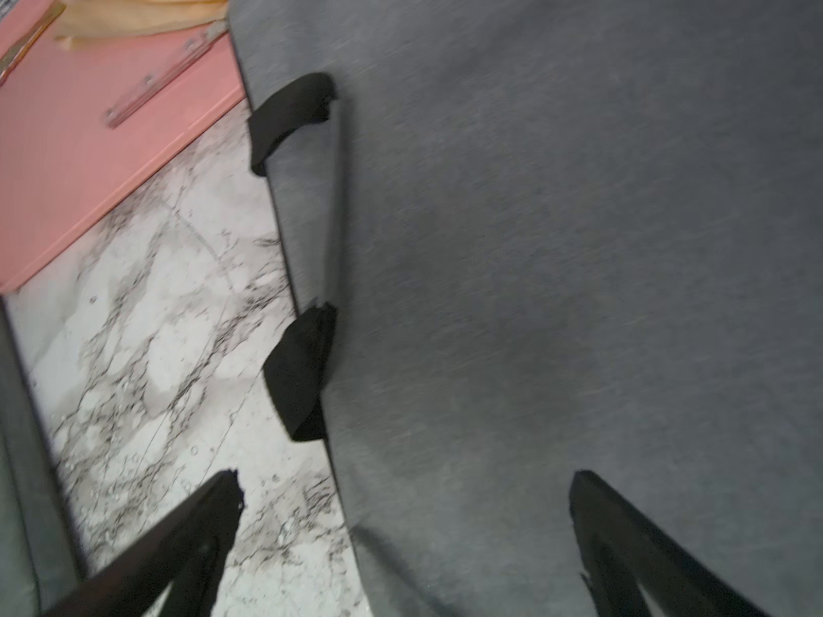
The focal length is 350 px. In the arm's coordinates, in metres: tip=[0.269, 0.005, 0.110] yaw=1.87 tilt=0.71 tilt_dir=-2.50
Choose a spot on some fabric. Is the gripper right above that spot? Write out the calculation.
Fabric: pixel (681, 223)
Going straight down, the gripper lands at: (460, 445)
Error right in the image ~ 0.097 m
Error up in the image ~ 0.089 m
Image right, in the arm's axes = (cos(yaw), sin(yaw)) = (cos(1.87), sin(1.87)) = (-0.295, 0.956)
Image up, in the arm's axes = (-sin(yaw), cos(yaw)) = (-0.956, -0.295)
Move = error right * image right + error up * image up = 0.097 * (-0.295, 0.956) + 0.089 * (-0.956, -0.295) = (-0.114, 0.066) m
New position = tip + move = (0.269, 0.005) + (-0.114, 0.066) = (0.155, 0.071) m
Length of the move = sqrt((-0.114)**2 + 0.066**2) = 0.132 m
Lined up (within 0.02 m)? 0.132 >= 0.02, so no
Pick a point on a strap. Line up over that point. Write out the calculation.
Strap: pixel (297, 106)
Going straight down, the gripper lands at: (460, 445)
Error right in the image ~ -0.078 m
Error up in the image ~ 0.167 m
Image right, in the arm's axes = (cos(yaw), sin(yaw)) = (cos(1.87), sin(1.87)) = (-0.295, 0.956)
Image up, in the arm's axes = (-sin(yaw), cos(yaw)) = (-0.956, -0.295)
Move = error right * image right + error up * image up = -0.078 * (-0.295, 0.956) + 0.167 * (-0.956, -0.295) = (-0.137, -0.124) m
New position = tip + move = (0.269, 0.005) + (-0.137, -0.124) = (0.132, -0.119) m
Length of the move = sqrt((-0.137)**2 + (-0.124)**2) = 0.185 m
Already lined up (within 0.02 m)? 0.185 >= 0.02, so no
